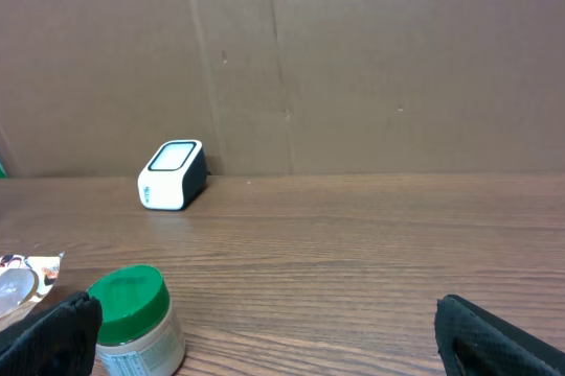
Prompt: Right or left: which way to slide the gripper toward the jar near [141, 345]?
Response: Left.

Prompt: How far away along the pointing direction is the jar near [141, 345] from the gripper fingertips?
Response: 113 millimetres.

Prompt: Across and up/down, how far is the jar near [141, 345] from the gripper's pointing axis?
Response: Left by 103 millimetres; down by 148 millimetres.

